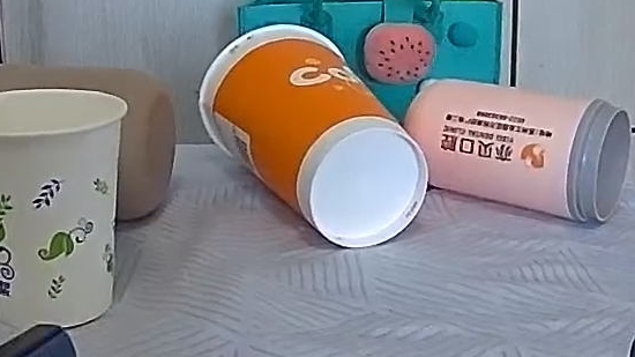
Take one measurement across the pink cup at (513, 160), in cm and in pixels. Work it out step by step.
Real span ≈ 5.9 cm
Opposite edges: (507, 204), (523, 90)
Apparent span = √((523 - 507)² + (204 - 90)²) = 115 px
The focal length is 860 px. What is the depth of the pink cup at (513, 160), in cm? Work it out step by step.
Distance = focal length · real span / apparent span = 860 · 5.9 / 115 = 44.1 cm
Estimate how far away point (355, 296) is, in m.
0.35
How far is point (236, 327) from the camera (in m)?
0.31
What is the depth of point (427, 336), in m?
0.31
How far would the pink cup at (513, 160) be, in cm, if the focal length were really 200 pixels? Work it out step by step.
Distance = focal length · real span / apparent span = 200 · 5.9 / 115 = 10.3 cm
